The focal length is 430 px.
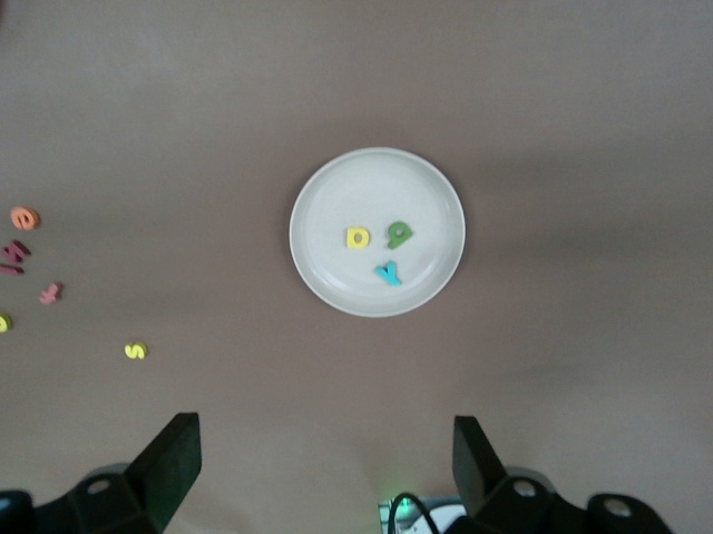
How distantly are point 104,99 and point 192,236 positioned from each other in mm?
171

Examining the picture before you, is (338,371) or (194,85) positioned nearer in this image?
(194,85)

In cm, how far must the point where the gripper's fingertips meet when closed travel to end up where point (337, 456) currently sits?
52.8

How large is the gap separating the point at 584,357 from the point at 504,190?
0.858ft

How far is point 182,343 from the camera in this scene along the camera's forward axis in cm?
57.2

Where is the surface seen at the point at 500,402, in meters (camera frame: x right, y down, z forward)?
(0.198, 0.187, 0.601)

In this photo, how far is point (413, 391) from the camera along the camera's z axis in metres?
0.596

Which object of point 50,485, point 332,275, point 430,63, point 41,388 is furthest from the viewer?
point 50,485

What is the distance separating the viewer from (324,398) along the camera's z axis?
0.603m

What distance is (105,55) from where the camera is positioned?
44.3 cm

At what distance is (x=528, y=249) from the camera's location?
1.699 feet

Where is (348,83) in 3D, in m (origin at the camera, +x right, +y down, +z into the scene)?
(-0.012, -0.194, 0.451)

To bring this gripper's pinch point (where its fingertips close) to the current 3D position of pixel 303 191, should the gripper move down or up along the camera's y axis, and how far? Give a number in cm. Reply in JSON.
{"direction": "up", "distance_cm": 14.3}

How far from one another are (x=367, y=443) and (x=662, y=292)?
1.456 ft

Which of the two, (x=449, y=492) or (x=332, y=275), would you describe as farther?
(x=449, y=492)

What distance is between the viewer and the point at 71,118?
0.467 meters

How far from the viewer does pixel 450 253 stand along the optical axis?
50.3 centimetres

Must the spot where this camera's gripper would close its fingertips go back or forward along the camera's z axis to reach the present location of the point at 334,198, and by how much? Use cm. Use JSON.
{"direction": "forward", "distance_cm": 32.7}

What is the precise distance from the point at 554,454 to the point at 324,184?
1.700ft

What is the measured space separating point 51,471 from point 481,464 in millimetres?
789

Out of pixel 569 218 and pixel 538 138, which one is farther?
pixel 569 218

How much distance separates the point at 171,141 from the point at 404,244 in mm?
288

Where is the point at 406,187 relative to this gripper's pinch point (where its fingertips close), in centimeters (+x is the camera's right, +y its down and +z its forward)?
(6.3, -15.2, 32.3)

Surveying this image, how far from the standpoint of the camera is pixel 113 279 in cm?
53.8

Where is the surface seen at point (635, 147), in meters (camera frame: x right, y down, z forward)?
(0.305, -0.134, 0.472)

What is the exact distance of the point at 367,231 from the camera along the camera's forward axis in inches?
19.73

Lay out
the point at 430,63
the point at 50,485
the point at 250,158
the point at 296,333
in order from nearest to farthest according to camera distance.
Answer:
the point at 430,63 → the point at 250,158 → the point at 296,333 → the point at 50,485
